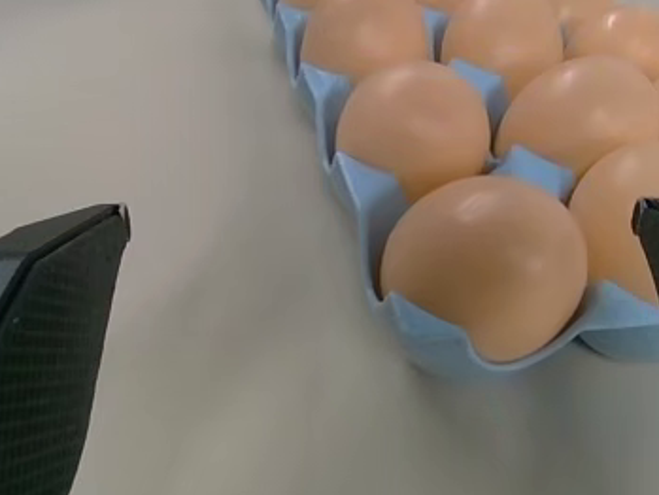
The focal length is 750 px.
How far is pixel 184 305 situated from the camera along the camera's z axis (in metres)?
0.180

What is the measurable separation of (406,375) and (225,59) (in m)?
0.164

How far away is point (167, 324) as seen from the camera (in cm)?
17.5

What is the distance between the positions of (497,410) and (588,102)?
0.083 meters

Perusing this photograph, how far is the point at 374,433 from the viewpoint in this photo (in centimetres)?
15.9

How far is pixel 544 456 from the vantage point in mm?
160

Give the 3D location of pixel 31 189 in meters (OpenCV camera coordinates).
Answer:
(-0.082, -0.016, 0.208)

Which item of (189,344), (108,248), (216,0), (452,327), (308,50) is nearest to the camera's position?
(108,248)

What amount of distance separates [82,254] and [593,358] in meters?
0.138

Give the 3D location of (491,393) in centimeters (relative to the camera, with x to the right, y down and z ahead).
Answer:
(3.7, 3.3, 17.1)

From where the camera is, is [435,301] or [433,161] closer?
[435,301]

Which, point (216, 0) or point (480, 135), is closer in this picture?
point (480, 135)

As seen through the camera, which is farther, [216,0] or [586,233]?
[216,0]

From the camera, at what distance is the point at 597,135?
18.8 centimetres

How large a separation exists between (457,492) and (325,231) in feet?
0.276

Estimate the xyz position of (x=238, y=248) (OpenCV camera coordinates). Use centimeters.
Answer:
(-2.4, 0.0, 20.0)

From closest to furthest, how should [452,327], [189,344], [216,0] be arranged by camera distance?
[452,327] < [189,344] < [216,0]

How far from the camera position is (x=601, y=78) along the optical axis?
0.194m

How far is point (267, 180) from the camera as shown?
22.6cm

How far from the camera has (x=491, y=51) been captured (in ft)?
0.738

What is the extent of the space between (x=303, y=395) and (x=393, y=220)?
0.044 meters

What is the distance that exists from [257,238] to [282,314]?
0.029m

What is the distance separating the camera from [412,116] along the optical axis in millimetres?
179
